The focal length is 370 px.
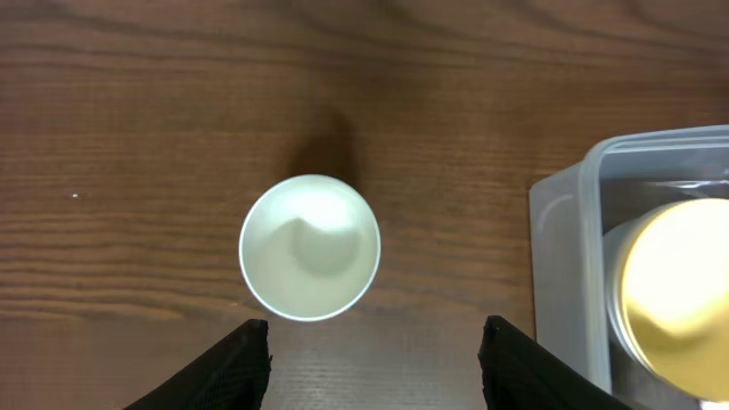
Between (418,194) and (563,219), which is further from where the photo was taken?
(418,194)

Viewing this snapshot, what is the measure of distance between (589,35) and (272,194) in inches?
11.18

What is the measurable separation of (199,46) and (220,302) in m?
0.201

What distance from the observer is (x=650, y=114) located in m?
0.293

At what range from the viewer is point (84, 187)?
0.925ft

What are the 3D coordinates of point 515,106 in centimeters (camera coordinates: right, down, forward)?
(11.7, -7.9, 29.2)

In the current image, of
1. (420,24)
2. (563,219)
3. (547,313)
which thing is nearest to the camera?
(563,219)

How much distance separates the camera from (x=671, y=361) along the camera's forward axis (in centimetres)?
22.7

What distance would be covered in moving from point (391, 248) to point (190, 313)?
6.23 inches

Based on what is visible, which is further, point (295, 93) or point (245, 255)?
point (295, 93)

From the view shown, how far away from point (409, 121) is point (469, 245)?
4.20 inches

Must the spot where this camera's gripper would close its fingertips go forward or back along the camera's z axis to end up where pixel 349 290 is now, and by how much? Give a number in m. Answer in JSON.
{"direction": "forward", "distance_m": 0.105}

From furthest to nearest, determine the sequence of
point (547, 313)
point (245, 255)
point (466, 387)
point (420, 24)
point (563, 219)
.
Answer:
point (420, 24), point (466, 387), point (547, 313), point (563, 219), point (245, 255)

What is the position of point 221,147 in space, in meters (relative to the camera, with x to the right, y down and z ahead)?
(-0.113, -0.045, 0.286)

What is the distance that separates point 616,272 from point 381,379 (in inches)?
6.86

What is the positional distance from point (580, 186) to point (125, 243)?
1.017 feet

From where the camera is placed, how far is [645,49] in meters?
0.298

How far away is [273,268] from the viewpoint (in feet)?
0.669

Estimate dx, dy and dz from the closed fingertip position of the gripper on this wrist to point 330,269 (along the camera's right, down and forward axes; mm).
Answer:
(-20, 2, 116)

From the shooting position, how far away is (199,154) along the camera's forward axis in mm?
285

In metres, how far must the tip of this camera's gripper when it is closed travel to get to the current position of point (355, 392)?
0.206

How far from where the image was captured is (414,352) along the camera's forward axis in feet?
0.906

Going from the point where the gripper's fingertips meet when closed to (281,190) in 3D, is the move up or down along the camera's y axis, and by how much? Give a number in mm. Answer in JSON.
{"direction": "up", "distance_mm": 42}

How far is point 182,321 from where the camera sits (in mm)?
275

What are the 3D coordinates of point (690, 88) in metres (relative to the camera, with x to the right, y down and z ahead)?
(0.262, -0.095, 0.296)

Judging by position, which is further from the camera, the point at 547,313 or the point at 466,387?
the point at 466,387

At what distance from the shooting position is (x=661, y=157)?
20.7cm
